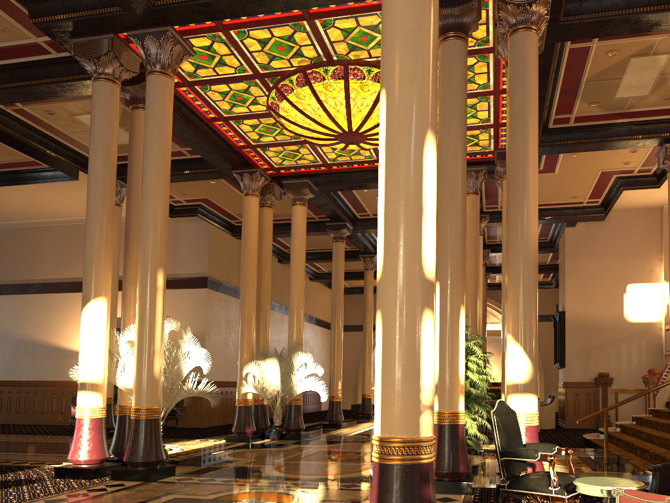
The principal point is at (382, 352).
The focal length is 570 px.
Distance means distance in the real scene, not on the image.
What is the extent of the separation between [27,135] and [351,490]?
9.81 meters

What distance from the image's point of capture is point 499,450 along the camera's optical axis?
4.82 metres

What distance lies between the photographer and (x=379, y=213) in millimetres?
3370

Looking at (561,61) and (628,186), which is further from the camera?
(628,186)

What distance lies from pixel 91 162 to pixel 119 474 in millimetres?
4185

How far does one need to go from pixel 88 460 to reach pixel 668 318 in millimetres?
14755

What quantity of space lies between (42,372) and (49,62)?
11.2 m

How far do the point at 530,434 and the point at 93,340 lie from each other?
5.71 metres

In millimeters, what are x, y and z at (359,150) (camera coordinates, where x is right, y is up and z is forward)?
(-491, 4285, 12081)

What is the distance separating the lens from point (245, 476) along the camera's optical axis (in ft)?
24.8

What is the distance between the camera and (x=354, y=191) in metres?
14.6

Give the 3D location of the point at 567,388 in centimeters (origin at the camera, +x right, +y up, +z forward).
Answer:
(547, -102, 1653)

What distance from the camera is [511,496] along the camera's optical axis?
4.73 m

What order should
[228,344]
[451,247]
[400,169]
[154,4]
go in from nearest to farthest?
1. [400,169]
2. [451,247]
3. [154,4]
4. [228,344]

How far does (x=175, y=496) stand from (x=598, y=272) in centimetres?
1400

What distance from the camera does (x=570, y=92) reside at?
967cm

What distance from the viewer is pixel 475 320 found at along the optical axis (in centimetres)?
1212

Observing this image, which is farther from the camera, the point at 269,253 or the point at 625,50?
the point at 269,253

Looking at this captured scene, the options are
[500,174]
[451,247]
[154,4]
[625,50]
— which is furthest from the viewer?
[500,174]

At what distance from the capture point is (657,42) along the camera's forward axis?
8235 millimetres

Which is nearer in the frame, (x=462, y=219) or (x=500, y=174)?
(x=462, y=219)

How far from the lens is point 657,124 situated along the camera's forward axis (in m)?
10.7

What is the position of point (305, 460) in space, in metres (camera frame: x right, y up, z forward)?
(-1.18, -1.74, 9.25)
